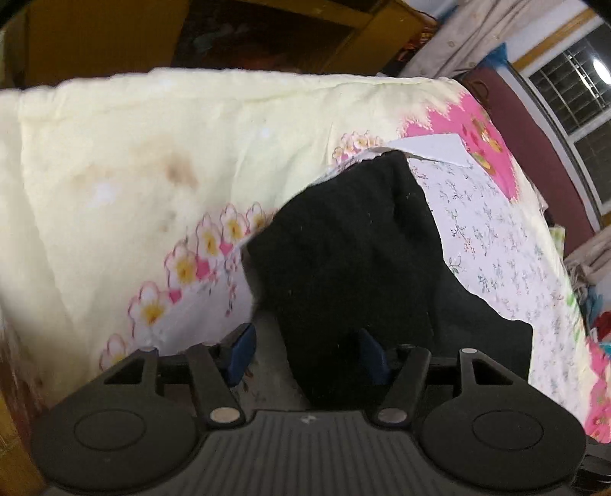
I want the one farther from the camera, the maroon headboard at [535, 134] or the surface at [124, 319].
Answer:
The maroon headboard at [535, 134].
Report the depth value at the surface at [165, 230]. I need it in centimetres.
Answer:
Roughly 12.1 centimetres.
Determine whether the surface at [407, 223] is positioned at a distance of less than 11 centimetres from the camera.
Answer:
No.
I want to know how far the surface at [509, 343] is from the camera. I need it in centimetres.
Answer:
Roughly 25.1 centimetres.
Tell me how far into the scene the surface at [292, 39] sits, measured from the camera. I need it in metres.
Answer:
Roughly 0.862 metres.
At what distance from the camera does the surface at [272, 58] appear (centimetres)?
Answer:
Roughly 89.3 centimetres.
